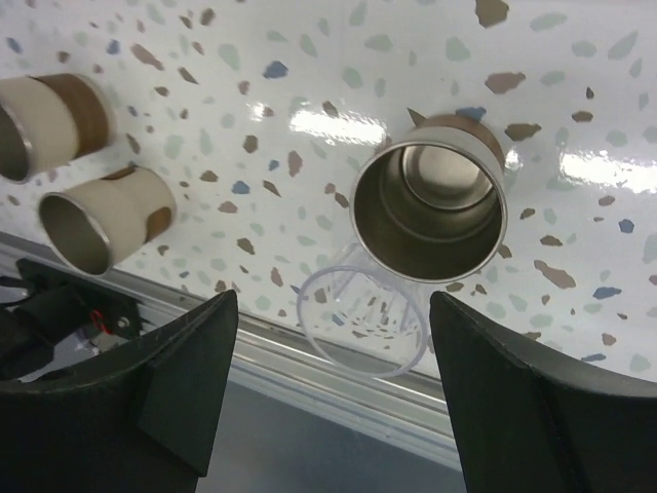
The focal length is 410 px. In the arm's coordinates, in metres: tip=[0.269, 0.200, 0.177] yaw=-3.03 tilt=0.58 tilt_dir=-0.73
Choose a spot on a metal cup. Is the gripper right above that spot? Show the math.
Metal cup: at (429, 211)
Going straight down, the gripper lands at: (426, 186)
Offset right in the image ≈ 0.005 m
Offset up in the image ≈ -0.016 m
Image right, in the arm's axes = (cos(yaw), sin(yaw)) = (cos(-3.03), sin(-3.03)) = (-0.994, -0.111)
Image up, in the arm's axes = (-sin(yaw), cos(yaw)) = (0.111, -0.994)
Move = offset right · image right + offset up · image up = 0.005 · (-0.994, -0.111) + (-0.016) · (0.111, -0.994) = (-0.007, 0.015) m
New position = tip + move = (0.269, 0.200) + (-0.007, 0.015) = (0.262, 0.215) m
Length of the move = √((-0.007)² + 0.015²) = 0.017 m
Lined up (within 0.02 m)? 0.017 < 0.02, so yes
